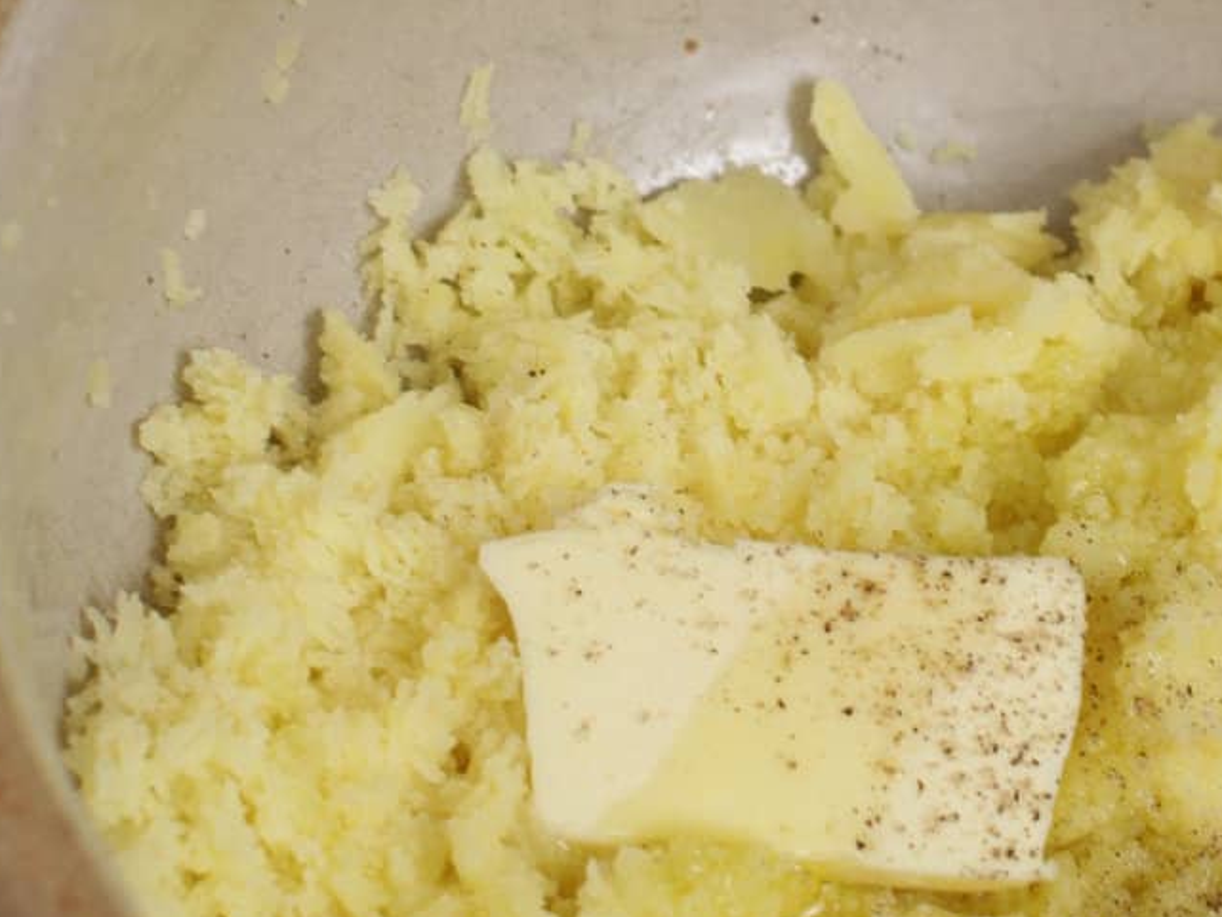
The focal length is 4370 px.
the butter pat located at (794,696) → pixel (687,302) length (mm) ... 65
pixel (407,795) → pixel (359,281) length (mm) ... 78
sensor-to-butter pat distance (mm) ... 477
measured depth of pixel (262,481) (mm) ... 485
pixel (687,302) observed depth (mm) ... 527
pixel (407,795) depth estimate (mm) ... 470
pixel (359,281) camera distance (mm) ... 528
